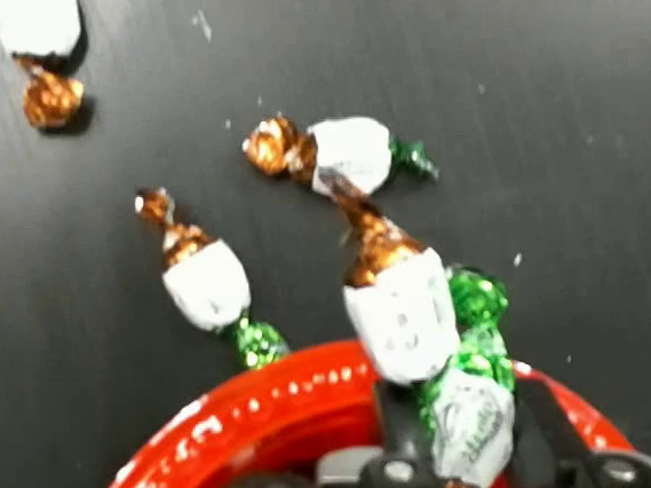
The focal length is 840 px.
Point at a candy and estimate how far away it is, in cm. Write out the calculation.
Pixel: (347, 144)
Endpoints: (245, 154), (426, 156)
Span in pixels = sqrt((426 - 245)**2 + (156 - 154)**2) = 181 px
Real span ~ 5.3 cm
Distance = focal length * real span / span in pixels = 840 * 5.3 / 181 = 24.6 cm
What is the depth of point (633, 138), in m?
0.261
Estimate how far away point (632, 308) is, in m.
0.270
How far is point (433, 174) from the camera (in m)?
0.252
